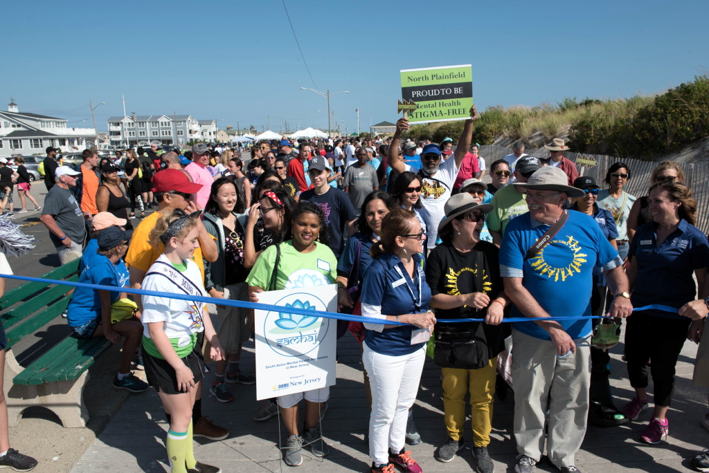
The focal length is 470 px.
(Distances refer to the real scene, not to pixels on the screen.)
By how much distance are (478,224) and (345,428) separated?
6.43 feet

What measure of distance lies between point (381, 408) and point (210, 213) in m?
2.39

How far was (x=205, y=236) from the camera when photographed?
376 centimetres

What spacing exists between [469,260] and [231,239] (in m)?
2.22

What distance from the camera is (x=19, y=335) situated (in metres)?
3.90

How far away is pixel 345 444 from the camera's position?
3.52 meters

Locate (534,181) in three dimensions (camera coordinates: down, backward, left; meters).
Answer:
(-0.35, -2.99, -1.15)

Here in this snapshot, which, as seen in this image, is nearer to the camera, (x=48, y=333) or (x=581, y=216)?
(x=581, y=216)

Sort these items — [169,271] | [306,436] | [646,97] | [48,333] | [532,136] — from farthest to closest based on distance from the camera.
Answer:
[532,136] → [646,97] → [48,333] → [306,436] → [169,271]

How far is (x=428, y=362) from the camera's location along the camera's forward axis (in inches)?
198

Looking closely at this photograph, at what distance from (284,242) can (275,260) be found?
19 centimetres

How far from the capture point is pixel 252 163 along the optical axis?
38.0ft

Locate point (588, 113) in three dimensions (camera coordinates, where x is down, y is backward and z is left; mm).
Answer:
(-5150, -19578, -9793)

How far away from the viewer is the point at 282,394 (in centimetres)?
320

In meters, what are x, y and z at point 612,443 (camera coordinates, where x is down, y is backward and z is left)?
(1.56, -3.51, -1.94)

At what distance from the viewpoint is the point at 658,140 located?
13875 millimetres

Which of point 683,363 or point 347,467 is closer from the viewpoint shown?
point 347,467

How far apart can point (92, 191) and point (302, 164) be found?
4045 millimetres

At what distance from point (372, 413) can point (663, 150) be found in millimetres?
14520

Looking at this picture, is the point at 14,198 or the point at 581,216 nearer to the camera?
the point at 581,216

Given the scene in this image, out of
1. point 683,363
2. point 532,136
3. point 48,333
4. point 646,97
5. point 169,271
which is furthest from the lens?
point 532,136

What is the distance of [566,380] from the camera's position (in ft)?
10.3

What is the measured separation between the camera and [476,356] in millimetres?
3109
